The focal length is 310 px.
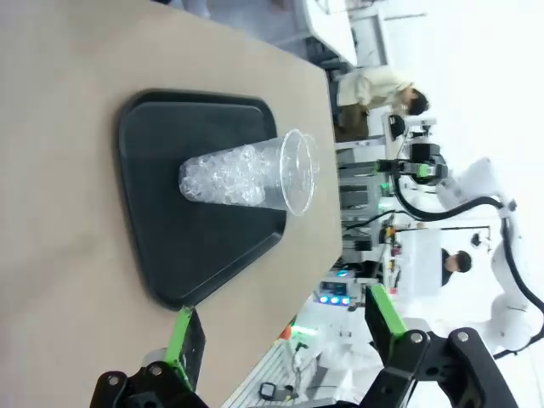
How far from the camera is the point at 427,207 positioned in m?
2.196

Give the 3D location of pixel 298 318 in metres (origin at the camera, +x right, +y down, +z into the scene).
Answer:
(0.078, 0.330, 0.890)

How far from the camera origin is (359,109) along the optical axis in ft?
7.667

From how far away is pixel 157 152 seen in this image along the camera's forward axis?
1.120ft

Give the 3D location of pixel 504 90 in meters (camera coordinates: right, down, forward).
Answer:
(2.703, -1.384, 2.672)

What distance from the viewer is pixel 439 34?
2887mm

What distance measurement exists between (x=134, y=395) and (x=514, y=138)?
404.2 centimetres

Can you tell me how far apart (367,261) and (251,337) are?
2337mm

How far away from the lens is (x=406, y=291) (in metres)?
2.268

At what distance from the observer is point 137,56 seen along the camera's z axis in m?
0.310

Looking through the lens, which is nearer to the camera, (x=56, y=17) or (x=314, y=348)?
(x=56, y=17)

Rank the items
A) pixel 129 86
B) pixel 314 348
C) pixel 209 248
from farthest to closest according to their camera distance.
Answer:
pixel 314 348 → pixel 209 248 → pixel 129 86

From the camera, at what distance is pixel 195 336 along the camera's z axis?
4.95 inches

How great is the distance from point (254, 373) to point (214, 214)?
51.1 centimetres

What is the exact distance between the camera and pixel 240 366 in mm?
472

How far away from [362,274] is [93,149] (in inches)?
104.64

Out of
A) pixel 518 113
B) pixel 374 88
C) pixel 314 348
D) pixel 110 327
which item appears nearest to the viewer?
pixel 110 327

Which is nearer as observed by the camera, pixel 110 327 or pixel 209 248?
pixel 110 327

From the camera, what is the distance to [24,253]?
200mm

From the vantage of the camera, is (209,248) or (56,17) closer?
(56,17)

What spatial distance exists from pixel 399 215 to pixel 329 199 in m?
2.313

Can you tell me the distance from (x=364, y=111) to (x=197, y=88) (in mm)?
2213

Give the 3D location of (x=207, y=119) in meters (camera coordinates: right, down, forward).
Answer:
(-0.093, -0.128, 0.422)
